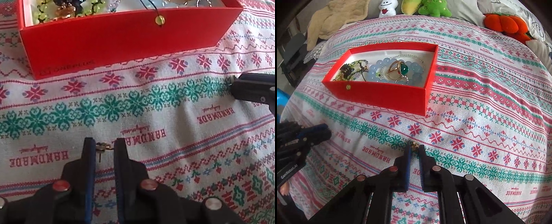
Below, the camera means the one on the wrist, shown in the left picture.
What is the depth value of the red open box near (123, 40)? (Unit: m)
Its depth is about 0.139 m.
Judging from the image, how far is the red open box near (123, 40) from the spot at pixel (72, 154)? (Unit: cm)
Somewhere around 8.4 cm.
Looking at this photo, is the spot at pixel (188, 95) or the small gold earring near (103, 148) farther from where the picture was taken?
The spot at pixel (188, 95), it's more distant.
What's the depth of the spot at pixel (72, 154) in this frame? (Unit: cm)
13.1 cm or so.
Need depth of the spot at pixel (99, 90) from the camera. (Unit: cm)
Roughly 14.9 cm.
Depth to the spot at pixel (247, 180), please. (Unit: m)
The depth is 0.144 m.
